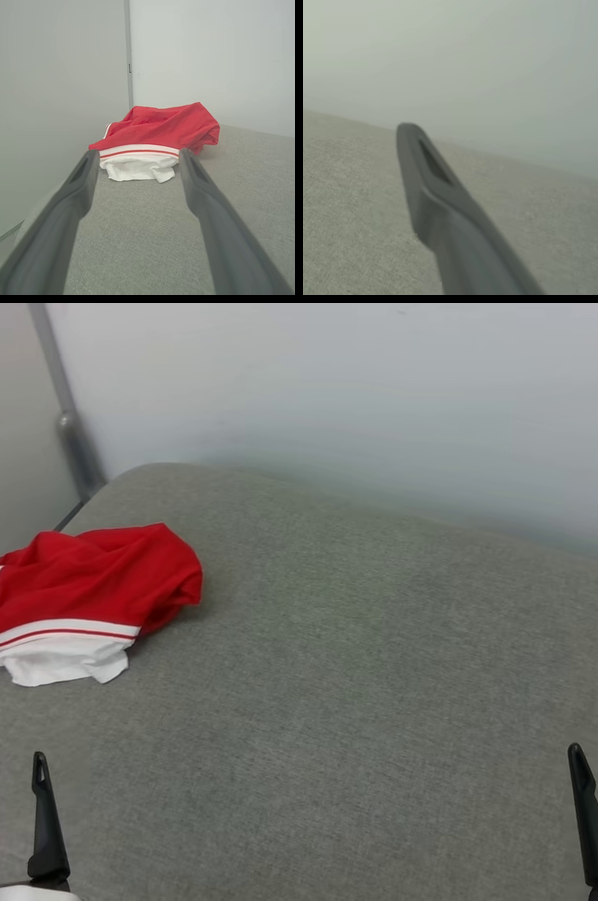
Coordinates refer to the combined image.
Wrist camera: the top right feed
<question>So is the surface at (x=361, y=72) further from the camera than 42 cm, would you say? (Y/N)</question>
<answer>Y.</answer>
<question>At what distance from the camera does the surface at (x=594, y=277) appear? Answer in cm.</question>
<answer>32.4 cm.</answer>
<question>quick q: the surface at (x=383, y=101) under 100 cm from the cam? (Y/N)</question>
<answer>Y.</answer>
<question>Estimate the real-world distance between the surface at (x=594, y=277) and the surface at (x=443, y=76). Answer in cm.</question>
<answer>40.5 cm.</answer>
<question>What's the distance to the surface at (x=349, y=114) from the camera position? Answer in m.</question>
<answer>0.739 m.</answer>
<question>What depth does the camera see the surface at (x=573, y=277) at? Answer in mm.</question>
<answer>319 mm.</answer>
